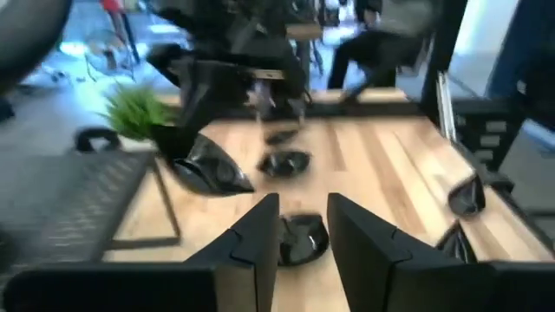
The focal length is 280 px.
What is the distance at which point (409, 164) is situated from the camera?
0.536m

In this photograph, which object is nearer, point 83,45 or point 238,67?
point 238,67

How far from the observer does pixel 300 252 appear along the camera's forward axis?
13.88 inches

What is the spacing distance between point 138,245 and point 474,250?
46.1cm

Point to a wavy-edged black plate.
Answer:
(209, 169)

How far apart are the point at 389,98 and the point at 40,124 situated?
3316 millimetres

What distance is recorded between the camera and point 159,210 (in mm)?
458

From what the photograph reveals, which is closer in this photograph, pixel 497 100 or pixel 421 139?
pixel 421 139

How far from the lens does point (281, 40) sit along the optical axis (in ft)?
0.792

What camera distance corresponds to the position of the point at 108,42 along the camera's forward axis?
392.1cm

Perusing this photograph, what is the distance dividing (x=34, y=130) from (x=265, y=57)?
333.5cm

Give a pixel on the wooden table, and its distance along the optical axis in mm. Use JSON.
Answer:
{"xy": [381, 173], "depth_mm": 516}

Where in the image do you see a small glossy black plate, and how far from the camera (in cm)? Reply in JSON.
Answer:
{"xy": [299, 241], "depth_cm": 36.3}

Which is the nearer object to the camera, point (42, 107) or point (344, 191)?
point (344, 191)

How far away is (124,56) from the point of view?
158.16 inches

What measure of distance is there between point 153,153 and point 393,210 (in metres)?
0.351

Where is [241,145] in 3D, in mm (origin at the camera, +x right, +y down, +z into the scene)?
(-83, -30, 620)

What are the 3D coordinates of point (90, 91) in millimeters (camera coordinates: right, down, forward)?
(-2349, -840, 3463)

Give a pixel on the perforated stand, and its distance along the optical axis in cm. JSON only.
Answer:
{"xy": [69, 191], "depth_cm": 26.1}

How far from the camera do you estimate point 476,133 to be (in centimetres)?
70.1

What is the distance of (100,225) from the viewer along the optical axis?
22.2cm
